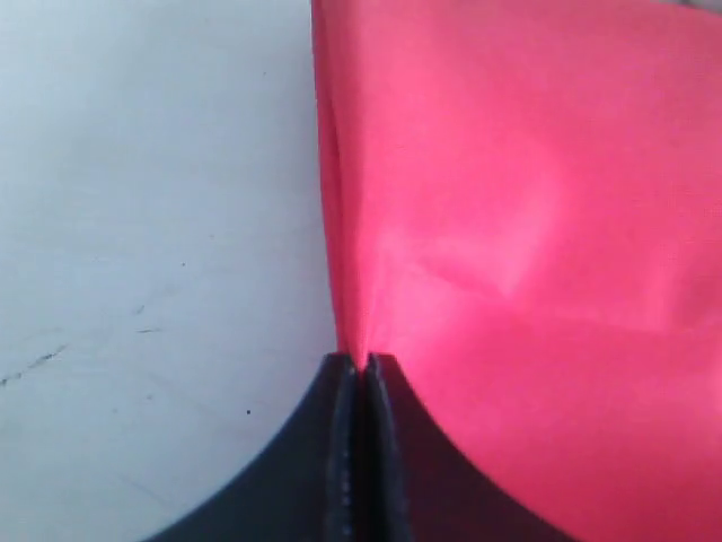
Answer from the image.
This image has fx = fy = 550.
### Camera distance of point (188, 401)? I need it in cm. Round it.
19

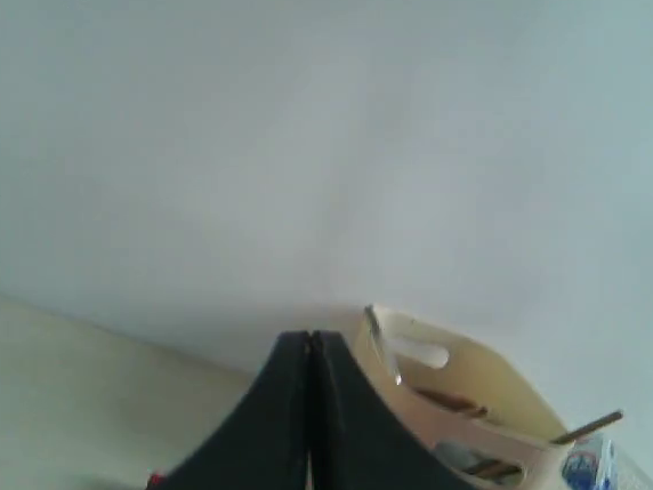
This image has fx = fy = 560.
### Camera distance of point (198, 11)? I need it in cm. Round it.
55

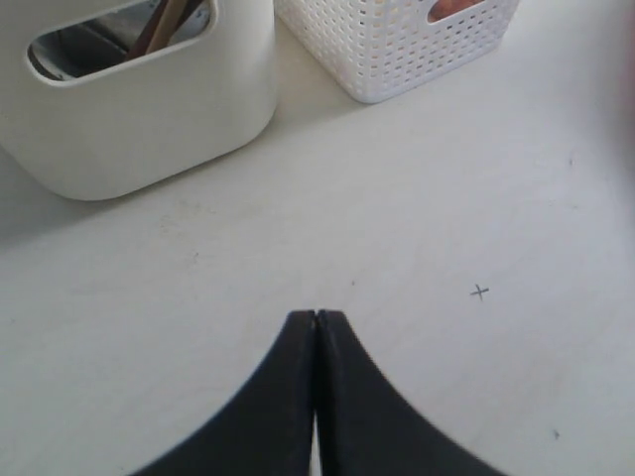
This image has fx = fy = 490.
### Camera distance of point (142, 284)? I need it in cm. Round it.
26

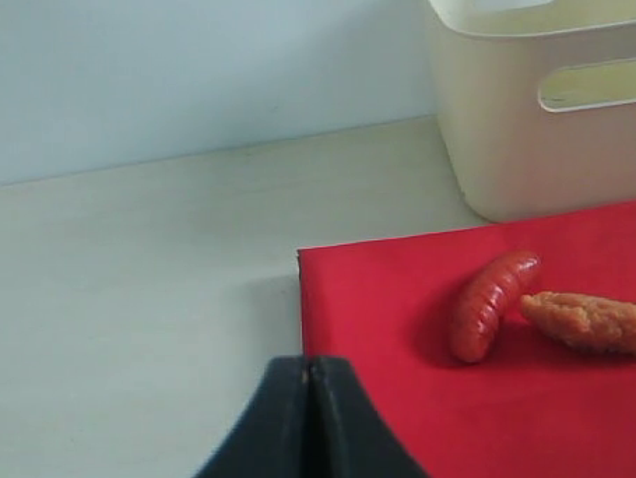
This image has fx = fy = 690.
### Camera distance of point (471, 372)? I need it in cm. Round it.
39

